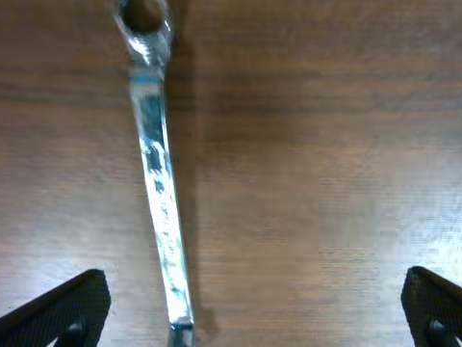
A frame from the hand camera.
The sideways and vertical offset from the gripper's axis to the silver wrench at <148, 42> is 4 cm to the left and 7 cm up.
Along where the gripper points, the separation between its tips and the silver wrench at <148, 42> is 4 cm.
